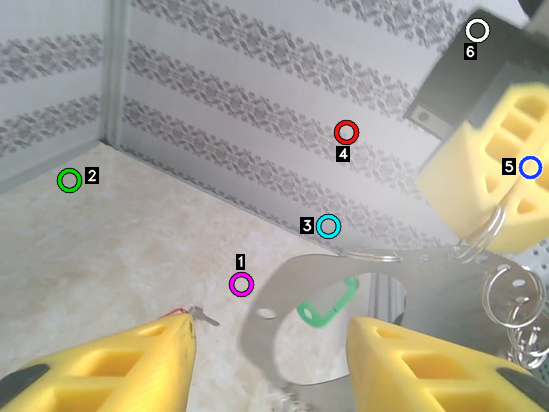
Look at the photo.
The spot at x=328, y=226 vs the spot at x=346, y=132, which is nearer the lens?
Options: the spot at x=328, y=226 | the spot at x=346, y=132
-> the spot at x=346, y=132
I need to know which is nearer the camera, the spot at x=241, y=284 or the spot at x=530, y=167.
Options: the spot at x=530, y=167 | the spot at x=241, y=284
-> the spot at x=530, y=167
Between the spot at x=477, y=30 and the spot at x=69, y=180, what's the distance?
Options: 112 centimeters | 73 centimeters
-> 73 centimeters
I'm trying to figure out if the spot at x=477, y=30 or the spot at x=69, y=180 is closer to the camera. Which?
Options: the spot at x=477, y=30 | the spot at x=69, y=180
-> the spot at x=477, y=30
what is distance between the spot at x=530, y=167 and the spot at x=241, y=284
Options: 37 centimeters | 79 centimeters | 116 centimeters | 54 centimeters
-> 54 centimeters
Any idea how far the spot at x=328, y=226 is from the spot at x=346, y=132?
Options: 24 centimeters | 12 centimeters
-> 24 centimeters
